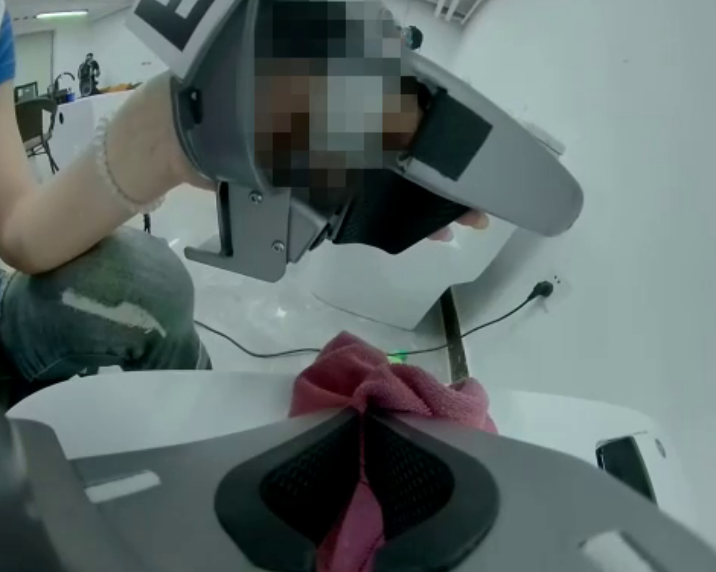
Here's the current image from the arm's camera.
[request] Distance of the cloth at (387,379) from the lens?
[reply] I'd estimate 9.5 cm.
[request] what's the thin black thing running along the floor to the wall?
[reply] a power cord
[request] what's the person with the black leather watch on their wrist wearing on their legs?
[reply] ripped jeans, but it's a pale beaded bracelet, not a watch
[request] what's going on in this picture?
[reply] a gripper is pinching a pinkish-red cloth over a white surface, while a person in ripped jeans holds another grey gripper device nearby.
